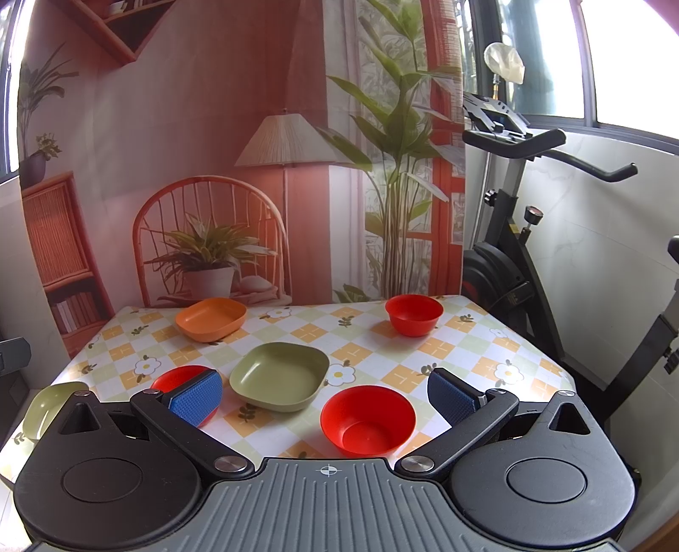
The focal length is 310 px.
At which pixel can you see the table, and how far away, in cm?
(467,361), 53.1 cm

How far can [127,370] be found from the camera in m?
0.53

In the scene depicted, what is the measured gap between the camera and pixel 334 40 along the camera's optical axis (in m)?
0.59

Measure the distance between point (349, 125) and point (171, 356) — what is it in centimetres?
66.8

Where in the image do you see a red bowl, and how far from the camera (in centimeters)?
(367, 419), 42.2 centimeters

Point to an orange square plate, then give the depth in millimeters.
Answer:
(211, 319), 700 millimeters

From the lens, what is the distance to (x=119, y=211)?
669 mm

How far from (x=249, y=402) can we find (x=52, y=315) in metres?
0.85

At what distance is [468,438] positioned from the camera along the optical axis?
65mm

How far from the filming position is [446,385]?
11.5 cm

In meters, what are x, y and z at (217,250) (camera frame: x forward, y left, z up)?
(0.796, 0.282, 0.121)

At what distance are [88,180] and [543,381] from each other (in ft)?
3.62

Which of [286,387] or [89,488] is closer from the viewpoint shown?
[89,488]

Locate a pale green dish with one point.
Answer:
[47,408]

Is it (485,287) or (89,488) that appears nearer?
(89,488)

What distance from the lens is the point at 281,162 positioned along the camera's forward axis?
712mm

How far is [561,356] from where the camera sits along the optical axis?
25.79 inches

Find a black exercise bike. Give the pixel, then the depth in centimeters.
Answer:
(518,238), 77.7 centimeters

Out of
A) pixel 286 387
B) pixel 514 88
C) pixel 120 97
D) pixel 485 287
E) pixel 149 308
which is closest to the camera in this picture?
pixel 286 387

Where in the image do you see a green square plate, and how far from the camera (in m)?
[280,380], 0.510 m

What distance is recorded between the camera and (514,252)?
0.80m

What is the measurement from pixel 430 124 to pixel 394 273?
1.432 feet

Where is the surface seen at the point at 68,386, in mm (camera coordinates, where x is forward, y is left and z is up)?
(432, 479, -169)
